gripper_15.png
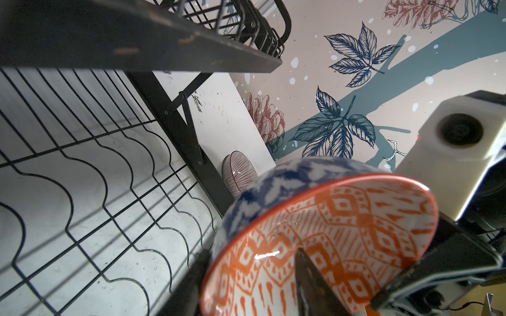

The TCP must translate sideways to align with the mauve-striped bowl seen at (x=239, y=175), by 2.5cm to the left.
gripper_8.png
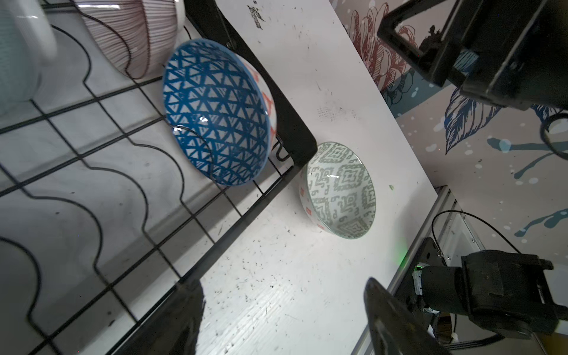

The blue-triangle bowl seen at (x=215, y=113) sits 18.4cm from the gripper's fingertips.
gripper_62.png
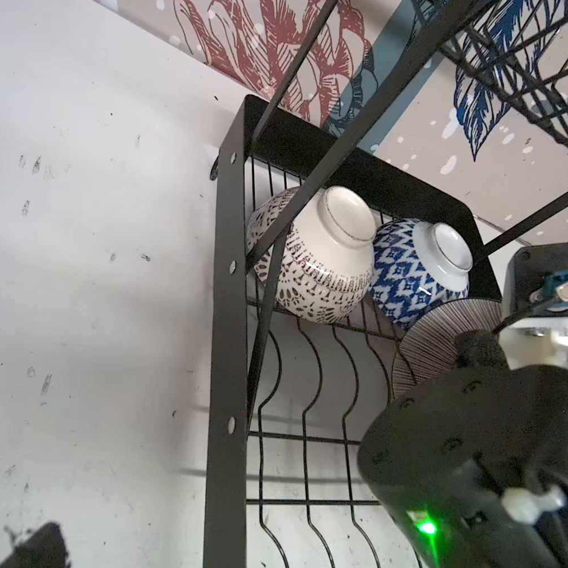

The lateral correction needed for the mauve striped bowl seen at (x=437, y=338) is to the right.
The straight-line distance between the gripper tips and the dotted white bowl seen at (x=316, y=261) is 20.6cm.
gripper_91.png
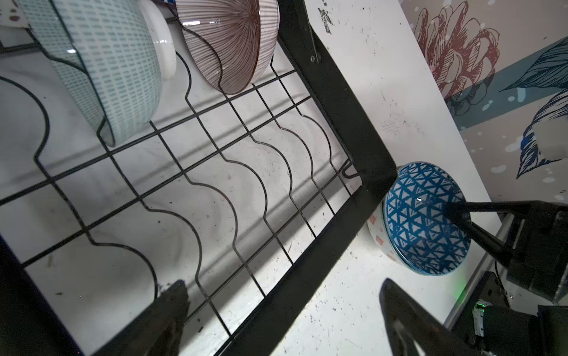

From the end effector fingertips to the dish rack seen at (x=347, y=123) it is 18.8cm.
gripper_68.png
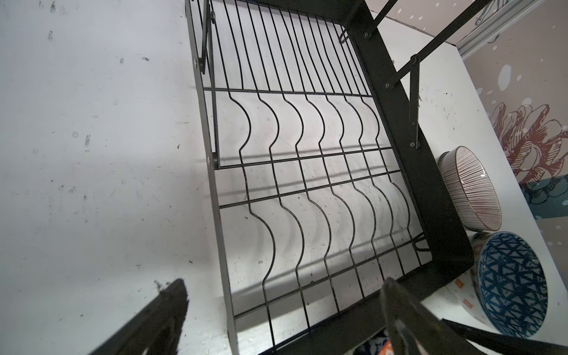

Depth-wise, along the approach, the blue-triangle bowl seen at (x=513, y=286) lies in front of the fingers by 12.0cm.
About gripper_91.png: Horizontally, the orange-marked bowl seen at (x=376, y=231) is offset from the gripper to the right.
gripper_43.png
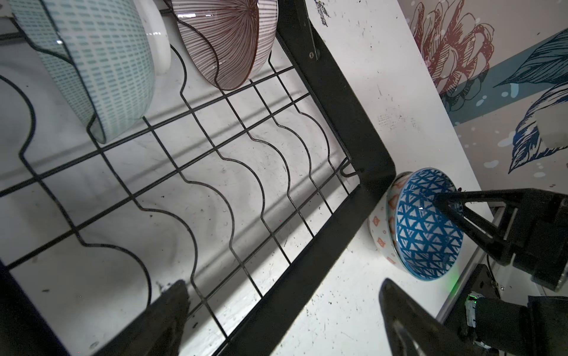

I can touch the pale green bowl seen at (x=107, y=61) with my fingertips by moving 8.4cm to the left, 9.0cm up and 4.9cm forward.
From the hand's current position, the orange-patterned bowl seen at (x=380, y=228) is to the right.
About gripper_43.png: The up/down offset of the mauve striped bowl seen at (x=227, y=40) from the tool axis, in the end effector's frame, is 11.0cm up.
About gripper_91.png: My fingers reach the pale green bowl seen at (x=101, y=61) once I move 8.4cm to the left, 9.0cm up and 4.5cm forward.
